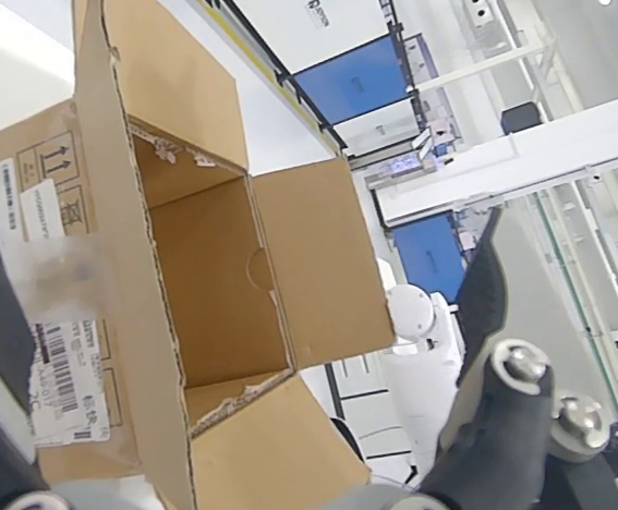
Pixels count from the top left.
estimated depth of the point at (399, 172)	21.0ft
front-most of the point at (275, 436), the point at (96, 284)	The point at (96, 284)
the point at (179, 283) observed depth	2.0ft
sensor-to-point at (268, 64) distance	13.9ft
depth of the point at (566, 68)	20.7ft
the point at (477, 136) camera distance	21.1ft
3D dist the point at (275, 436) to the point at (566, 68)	23.0ft
